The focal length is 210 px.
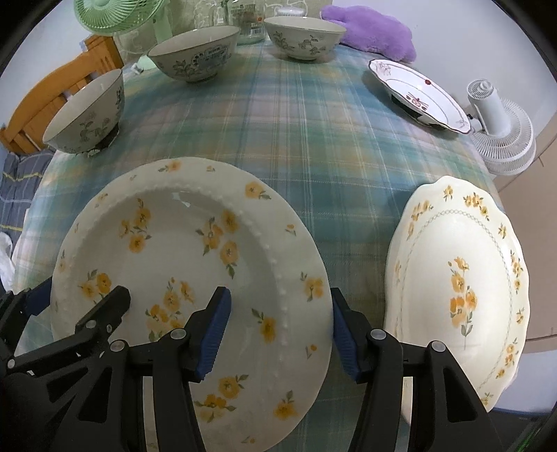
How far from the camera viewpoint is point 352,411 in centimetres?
10.5

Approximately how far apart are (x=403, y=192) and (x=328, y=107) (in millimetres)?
125

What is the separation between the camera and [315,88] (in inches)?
8.51

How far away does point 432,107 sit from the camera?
0.222 meters

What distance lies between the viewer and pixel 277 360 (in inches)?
3.79

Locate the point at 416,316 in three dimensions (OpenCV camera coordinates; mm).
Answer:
(99, 56, 121)

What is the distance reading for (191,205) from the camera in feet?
0.422

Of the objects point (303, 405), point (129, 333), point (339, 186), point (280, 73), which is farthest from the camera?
point (280, 73)

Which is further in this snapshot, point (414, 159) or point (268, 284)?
point (414, 159)

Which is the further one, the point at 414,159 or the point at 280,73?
the point at 280,73

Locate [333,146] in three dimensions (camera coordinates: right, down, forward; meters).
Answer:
(0.052, -0.084, 0.180)

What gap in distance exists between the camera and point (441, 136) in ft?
0.671

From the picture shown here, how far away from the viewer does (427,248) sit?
13.6cm

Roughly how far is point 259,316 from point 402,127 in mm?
254

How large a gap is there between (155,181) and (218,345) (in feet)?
0.363

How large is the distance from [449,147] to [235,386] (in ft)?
1.122

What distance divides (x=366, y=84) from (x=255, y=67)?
0.531 feet

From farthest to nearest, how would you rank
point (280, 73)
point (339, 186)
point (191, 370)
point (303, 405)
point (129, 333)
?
point (280, 73) → point (339, 186) → point (129, 333) → point (303, 405) → point (191, 370)

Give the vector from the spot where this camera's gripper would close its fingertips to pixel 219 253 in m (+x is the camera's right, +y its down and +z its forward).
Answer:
(-0.037, -0.027, 0.001)

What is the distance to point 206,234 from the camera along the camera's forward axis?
0.132 metres

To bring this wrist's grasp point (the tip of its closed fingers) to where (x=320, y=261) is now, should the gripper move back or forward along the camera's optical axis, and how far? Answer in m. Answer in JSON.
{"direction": "back", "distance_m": 0.019}

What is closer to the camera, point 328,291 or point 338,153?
point 328,291

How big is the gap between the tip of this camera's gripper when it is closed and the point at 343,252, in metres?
0.054

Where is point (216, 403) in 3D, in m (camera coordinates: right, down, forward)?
(-0.036, 0.098, 0.096)

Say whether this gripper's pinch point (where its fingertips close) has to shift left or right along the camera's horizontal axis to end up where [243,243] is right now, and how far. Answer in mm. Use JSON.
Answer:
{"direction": "left", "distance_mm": 20}

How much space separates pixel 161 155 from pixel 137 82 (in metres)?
0.246

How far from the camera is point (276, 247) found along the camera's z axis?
11.4 cm
